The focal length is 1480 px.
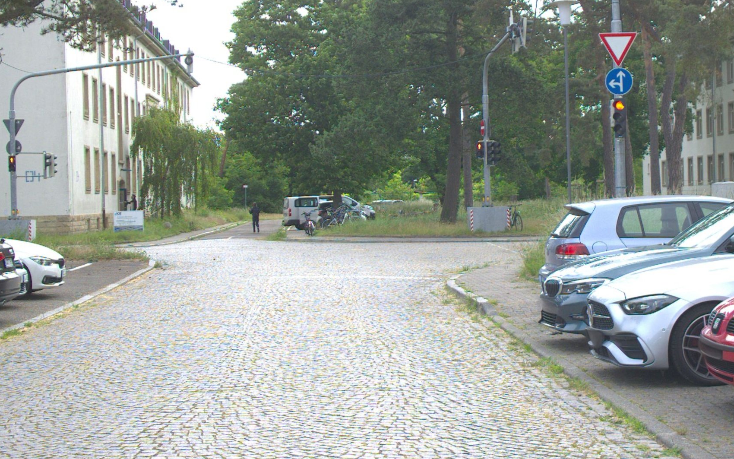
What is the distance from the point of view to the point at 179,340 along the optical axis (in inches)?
632

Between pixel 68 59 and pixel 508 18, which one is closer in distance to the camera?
pixel 508 18

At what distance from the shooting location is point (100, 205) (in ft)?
228

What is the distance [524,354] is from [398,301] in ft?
21.1

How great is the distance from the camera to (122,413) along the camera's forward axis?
10.5 metres

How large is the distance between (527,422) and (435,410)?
0.74 meters

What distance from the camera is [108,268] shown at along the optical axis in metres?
33.1

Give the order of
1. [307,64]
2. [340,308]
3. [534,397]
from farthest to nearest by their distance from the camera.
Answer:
[307,64] > [340,308] > [534,397]

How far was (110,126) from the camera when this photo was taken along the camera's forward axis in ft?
241

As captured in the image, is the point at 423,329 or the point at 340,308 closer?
the point at 423,329

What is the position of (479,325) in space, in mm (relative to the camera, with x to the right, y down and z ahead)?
(1379, 1172, 18113)

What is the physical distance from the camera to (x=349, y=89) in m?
71.5

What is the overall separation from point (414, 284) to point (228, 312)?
678 cm

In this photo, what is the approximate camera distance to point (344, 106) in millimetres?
71389

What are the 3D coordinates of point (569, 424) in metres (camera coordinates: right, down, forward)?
(1.40, 1.34, 10.26)

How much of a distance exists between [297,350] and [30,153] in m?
52.0

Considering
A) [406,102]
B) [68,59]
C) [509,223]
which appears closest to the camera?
[509,223]

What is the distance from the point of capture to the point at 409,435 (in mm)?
9550

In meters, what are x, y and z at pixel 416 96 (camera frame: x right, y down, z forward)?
(1.99, -5.37, 60.26)

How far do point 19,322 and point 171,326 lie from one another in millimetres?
2544

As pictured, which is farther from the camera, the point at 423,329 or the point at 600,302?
the point at 423,329

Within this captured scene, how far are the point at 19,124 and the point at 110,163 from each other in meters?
9.30

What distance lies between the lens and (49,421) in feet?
33.4
